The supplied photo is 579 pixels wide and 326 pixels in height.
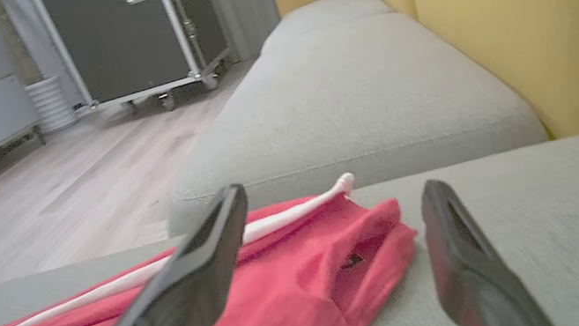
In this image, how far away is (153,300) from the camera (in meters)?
0.08

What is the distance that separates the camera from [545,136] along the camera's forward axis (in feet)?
1.85

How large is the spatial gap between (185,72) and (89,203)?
3.768 feet

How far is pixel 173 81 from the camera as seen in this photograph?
2.65m

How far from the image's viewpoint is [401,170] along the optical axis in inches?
22.66

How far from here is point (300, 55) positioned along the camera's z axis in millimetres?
1172

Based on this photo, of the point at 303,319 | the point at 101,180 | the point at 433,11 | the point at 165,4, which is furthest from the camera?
the point at 165,4

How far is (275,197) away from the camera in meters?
0.60

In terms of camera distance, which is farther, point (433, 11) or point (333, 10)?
point (333, 10)

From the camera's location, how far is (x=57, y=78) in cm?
317.9

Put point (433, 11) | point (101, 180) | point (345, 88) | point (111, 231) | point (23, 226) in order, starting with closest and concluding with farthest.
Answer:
1. point (345, 88)
2. point (433, 11)
3. point (111, 231)
4. point (23, 226)
5. point (101, 180)

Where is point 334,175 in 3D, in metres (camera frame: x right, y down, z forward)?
(0.061, 0.017, 0.583)

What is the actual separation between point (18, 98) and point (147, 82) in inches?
32.49

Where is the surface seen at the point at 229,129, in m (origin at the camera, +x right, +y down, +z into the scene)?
(-0.103, -0.058, 0.770)

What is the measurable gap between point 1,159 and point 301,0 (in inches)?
85.91

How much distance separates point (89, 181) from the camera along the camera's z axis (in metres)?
1.96

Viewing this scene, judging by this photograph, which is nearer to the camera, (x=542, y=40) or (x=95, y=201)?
(x=542, y=40)

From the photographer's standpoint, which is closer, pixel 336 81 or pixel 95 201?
pixel 336 81

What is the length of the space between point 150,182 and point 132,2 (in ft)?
4.16

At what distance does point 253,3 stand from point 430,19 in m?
2.50

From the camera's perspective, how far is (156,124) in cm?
252.3

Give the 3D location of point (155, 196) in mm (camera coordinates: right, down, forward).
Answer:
(-468, 120, 1578)

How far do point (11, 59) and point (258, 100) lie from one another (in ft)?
10.27
